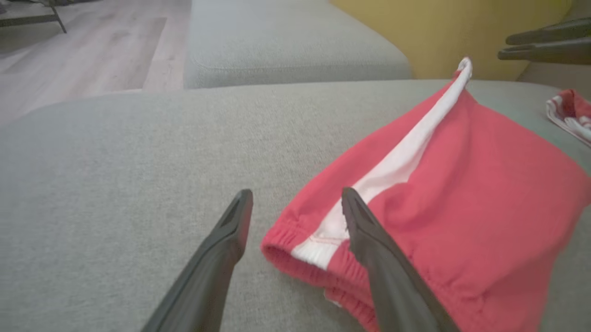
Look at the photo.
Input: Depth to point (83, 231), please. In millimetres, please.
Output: 153mm
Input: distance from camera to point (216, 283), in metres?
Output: 0.065m
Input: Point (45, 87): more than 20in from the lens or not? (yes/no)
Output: yes
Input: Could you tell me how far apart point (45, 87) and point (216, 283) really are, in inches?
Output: 58.1in
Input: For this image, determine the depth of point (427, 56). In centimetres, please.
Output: 57.7cm
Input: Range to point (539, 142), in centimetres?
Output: 19.8cm
